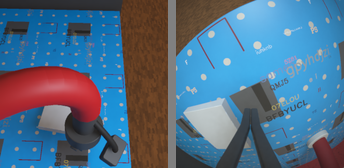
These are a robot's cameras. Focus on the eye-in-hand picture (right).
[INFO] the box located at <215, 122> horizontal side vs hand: left
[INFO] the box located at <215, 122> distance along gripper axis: 0.7 inches
